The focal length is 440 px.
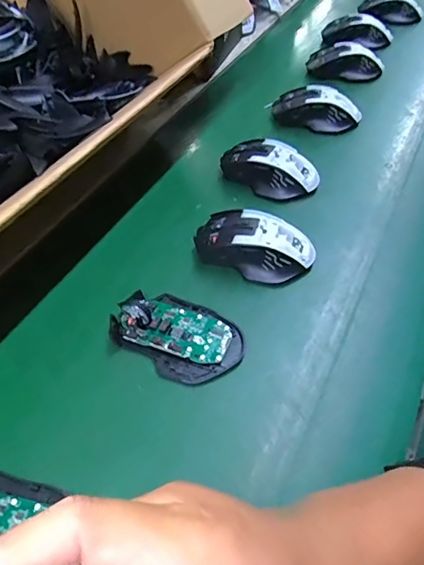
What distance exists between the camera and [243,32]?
81.9cm

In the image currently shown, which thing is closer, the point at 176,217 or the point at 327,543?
the point at 327,543

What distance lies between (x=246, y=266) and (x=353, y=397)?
152 mm

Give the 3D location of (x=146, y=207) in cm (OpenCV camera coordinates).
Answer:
(-7.8, -9.0, 52.7)

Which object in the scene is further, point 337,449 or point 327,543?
point 337,449

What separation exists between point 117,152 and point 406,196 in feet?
1.212

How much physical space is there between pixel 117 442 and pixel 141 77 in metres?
0.465

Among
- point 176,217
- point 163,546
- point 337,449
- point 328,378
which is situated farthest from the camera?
point 176,217

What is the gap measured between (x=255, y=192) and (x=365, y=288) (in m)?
0.176

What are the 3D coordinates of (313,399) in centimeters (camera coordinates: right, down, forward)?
(8.0, 9.2, 34.9)

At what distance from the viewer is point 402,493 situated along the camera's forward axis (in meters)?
0.216

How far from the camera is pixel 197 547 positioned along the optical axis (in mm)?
129

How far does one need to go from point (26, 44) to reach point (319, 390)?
0.510 meters

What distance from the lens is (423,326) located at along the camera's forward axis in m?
0.399

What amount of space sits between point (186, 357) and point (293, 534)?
21.6cm

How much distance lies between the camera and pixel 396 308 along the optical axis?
0.412 meters

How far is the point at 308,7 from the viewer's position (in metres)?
0.988

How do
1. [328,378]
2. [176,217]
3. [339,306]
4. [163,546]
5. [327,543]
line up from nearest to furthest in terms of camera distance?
[163,546]
[327,543]
[328,378]
[339,306]
[176,217]

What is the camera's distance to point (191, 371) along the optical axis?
14.44 inches

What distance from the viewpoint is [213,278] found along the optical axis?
435 mm

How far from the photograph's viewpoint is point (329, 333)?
390 millimetres

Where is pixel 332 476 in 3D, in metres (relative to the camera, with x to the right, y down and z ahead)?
(0.083, 0.134, 0.307)

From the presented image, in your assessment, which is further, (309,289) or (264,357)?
(309,289)
